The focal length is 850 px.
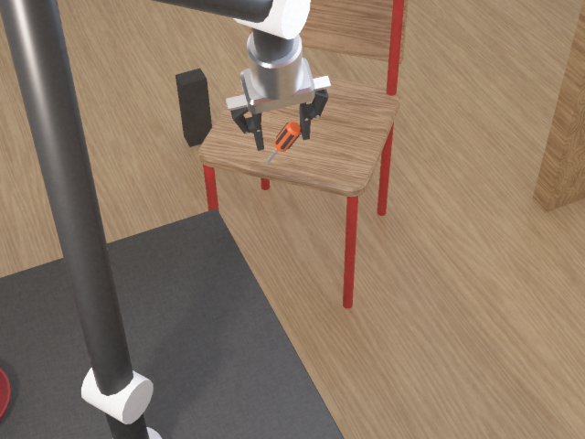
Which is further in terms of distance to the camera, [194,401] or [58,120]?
[194,401]

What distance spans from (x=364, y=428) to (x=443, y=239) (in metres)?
0.692

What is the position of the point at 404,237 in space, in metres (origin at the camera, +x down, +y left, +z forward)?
(0.053, -0.336, 2.553)

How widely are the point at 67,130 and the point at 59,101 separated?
1.21 inches

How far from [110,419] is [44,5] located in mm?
554

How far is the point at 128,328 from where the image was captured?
1.299 m

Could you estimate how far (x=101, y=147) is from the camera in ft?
9.398

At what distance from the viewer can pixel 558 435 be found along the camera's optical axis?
2.081 metres

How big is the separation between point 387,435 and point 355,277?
512mm

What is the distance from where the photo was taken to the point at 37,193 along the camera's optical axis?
2714mm

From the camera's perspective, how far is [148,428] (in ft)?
3.740

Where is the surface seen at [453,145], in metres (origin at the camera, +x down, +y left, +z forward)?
(-0.245, -0.538, 2.841)

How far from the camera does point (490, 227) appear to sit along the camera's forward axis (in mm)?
2576

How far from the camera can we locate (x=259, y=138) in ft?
3.681

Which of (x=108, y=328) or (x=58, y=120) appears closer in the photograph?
(x=58, y=120)

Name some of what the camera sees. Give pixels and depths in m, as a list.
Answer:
- screwdriver (285, 138): 1.142 m

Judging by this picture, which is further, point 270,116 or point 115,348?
point 270,116

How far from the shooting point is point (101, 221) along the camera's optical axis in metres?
0.824
